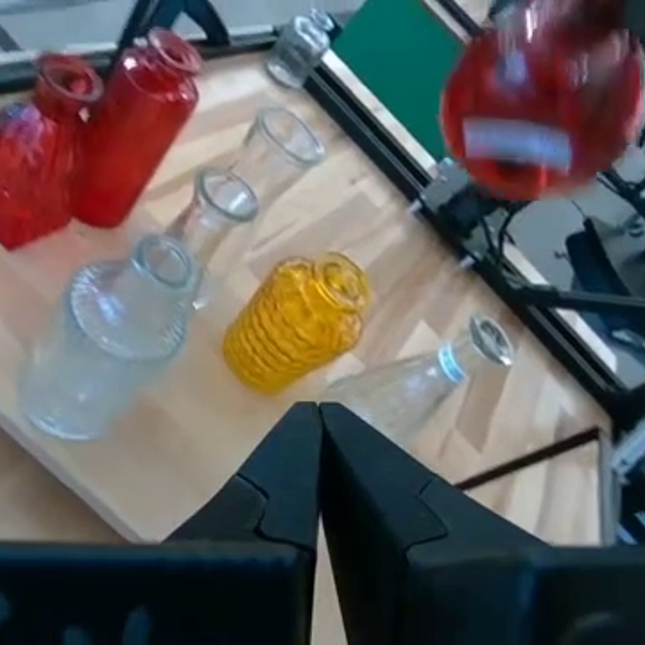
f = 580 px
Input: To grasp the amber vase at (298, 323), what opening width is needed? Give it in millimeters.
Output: approximately 69 mm
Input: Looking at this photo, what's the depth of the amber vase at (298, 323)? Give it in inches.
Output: approximately 14.0 in
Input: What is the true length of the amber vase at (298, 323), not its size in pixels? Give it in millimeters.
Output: approximately 111 mm
